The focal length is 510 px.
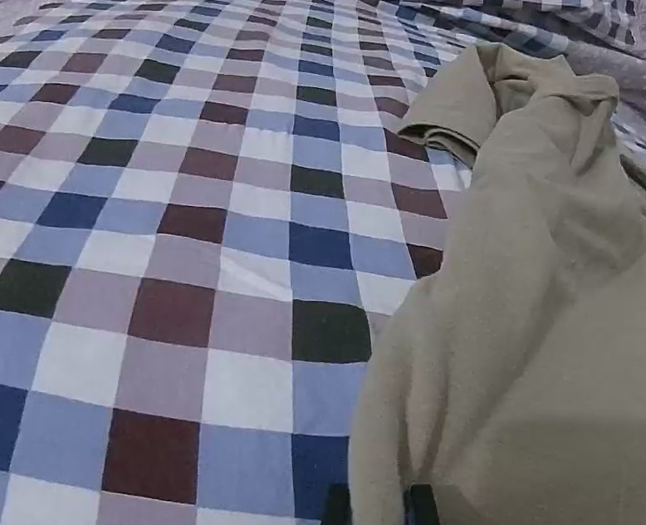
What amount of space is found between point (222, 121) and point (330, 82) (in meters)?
0.10

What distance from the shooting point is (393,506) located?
105 mm

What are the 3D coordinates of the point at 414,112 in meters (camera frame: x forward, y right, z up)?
(0.307, 0.054, 0.095)

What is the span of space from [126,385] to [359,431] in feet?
0.21

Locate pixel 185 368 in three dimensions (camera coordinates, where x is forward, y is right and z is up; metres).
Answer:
(0.138, -0.039, -0.028)

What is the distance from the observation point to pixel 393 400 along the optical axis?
13.2cm

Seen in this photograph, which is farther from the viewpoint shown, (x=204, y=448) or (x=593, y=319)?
(x=593, y=319)

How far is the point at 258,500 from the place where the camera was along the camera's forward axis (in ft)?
0.37

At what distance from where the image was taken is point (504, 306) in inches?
6.14

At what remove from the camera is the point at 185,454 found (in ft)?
0.39

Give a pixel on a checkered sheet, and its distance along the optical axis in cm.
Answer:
(51,310), 14.3 cm

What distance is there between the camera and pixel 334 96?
0.32 metres

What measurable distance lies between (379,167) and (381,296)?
0.317ft

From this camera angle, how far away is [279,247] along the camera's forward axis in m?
0.19

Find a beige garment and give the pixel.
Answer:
[616,376]

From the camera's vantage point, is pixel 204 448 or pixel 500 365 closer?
pixel 204 448

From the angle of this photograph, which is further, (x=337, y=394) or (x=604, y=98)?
(x=604, y=98)

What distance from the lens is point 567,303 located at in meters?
0.20

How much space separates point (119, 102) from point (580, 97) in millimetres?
262
